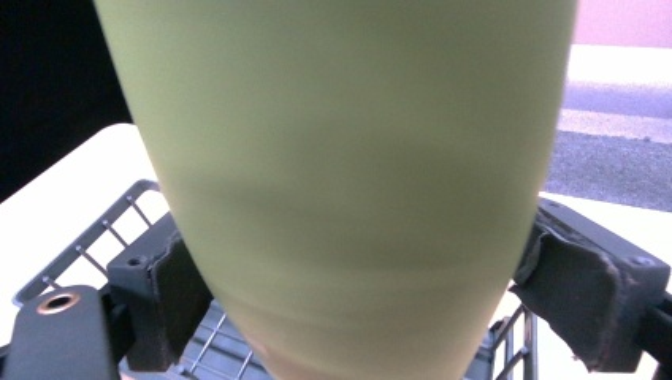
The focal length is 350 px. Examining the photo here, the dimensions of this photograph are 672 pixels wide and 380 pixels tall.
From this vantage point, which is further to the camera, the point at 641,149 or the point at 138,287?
the point at 641,149

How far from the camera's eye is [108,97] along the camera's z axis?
3.426 ft

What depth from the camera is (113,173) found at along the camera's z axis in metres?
0.397

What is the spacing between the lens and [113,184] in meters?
0.384

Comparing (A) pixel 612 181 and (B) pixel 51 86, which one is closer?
(B) pixel 51 86

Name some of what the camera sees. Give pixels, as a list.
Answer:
- bottle [341,176]

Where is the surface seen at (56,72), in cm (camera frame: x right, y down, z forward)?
(-73.2, -30.9, 89.6)

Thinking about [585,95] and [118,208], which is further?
[585,95]

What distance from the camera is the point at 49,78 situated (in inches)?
34.81

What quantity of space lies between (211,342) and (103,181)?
0.854ft

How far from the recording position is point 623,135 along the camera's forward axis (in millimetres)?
1320

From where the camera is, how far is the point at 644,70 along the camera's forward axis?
130.3 cm

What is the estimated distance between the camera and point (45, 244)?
0.329 m

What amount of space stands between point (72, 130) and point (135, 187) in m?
0.961

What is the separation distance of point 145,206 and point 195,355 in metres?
0.181

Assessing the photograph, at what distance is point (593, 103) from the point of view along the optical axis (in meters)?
1.418

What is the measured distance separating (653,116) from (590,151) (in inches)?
13.19

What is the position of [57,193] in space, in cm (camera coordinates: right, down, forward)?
(-31.0, 0.5, 38.2)
